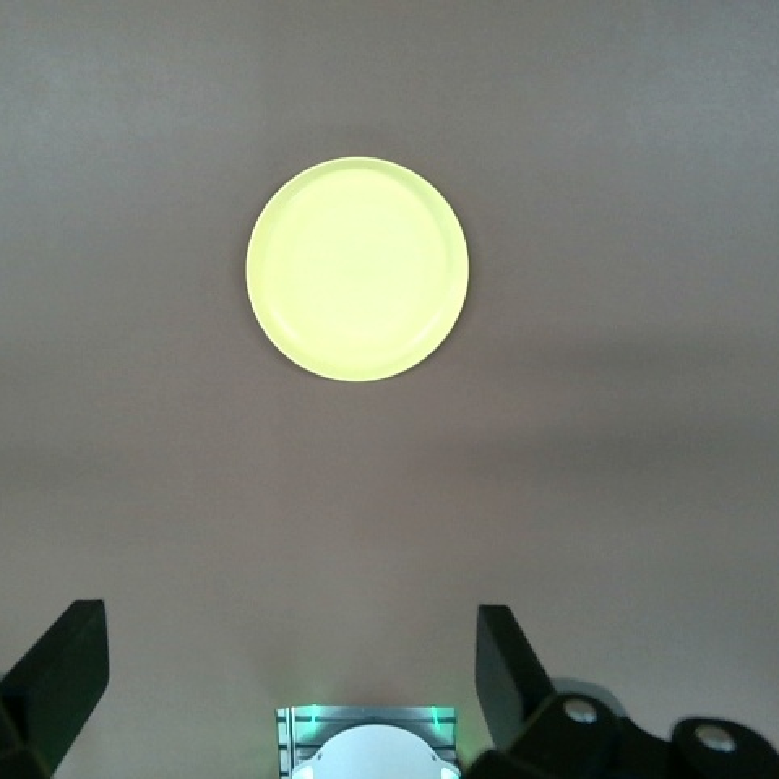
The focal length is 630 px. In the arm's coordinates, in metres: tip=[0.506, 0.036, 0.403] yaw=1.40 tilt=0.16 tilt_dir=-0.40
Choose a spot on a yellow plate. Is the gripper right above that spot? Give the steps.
Yellow plate: at (356, 258)
Where the gripper would land: (339, 337)
Gap right in the image: about 0.016 m
Gap up in the image: about 0.067 m
Image right, in the arm's axes = (cos(yaw), sin(yaw)) = (cos(1.40), sin(1.40)) = (0.170, 0.985)
Image up, in the arm's axes = (-sin(yaw), cos(yaw)) = (-0.985, 0.170)
Move = gap right * image right + gap up * image up = 0.016 * (0.170, 0.985) + 0.067 * (-0.985, 0.170) = (-0.063, 0.027) m
New position = tip + move = (0.506, 0.036) + (-0.063, 0.027) = (0.443, 0.063) m
Distance to move = sqrt((-0.063)^2 + 0.027^2) = 0.069 m
Lined up (within 0.02 m)? 0.069 >= 0.02, so no
